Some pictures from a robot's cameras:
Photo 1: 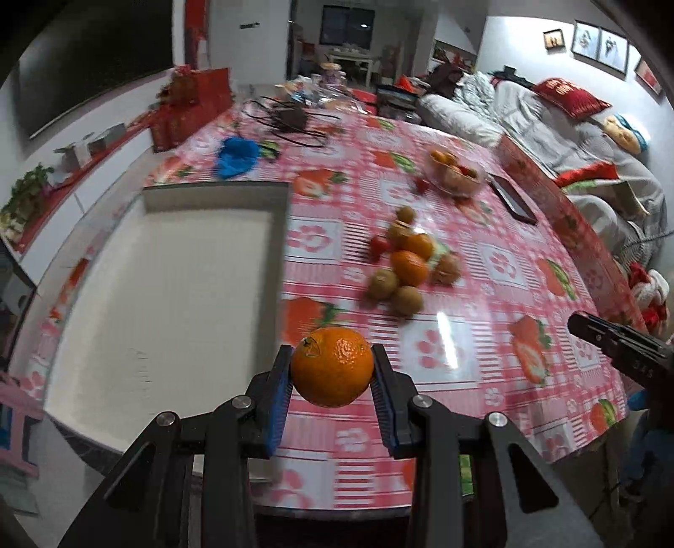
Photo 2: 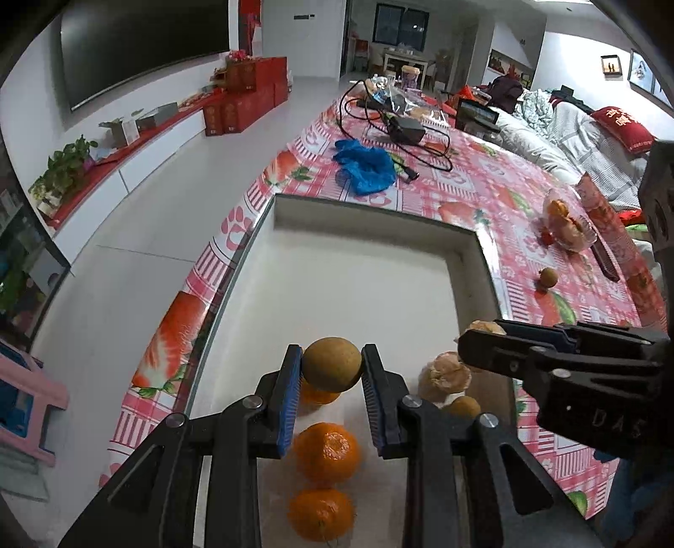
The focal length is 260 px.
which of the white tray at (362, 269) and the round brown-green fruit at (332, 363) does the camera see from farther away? white tray
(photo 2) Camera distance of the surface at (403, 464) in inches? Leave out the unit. 5
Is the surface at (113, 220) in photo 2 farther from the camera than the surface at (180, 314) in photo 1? Yes
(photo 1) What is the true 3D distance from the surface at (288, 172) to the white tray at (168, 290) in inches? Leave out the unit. 10
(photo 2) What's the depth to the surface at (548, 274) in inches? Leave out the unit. 9
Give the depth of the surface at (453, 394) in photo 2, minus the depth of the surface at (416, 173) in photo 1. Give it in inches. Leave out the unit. -10
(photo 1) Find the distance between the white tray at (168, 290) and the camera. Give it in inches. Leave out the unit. 8
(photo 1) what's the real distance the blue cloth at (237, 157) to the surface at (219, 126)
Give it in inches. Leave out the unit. 7
